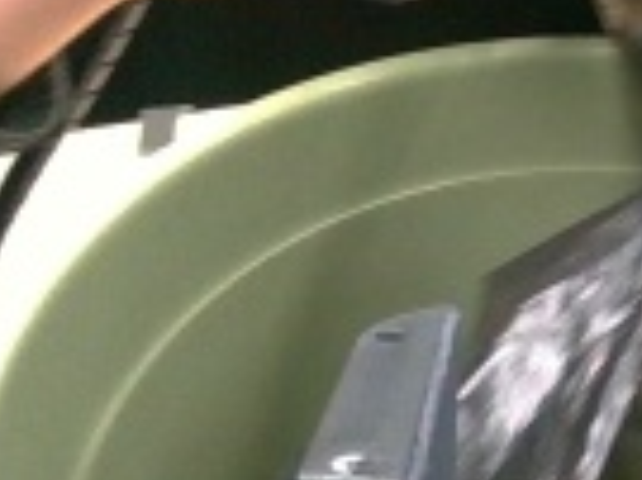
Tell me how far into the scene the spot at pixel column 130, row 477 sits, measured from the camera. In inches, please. 8.0
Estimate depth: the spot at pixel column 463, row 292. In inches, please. 10.1
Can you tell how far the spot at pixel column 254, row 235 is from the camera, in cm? 22.5
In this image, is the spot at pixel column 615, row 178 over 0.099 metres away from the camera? Yes
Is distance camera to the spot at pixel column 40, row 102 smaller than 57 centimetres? Yes
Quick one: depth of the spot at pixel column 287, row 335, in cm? 23.8
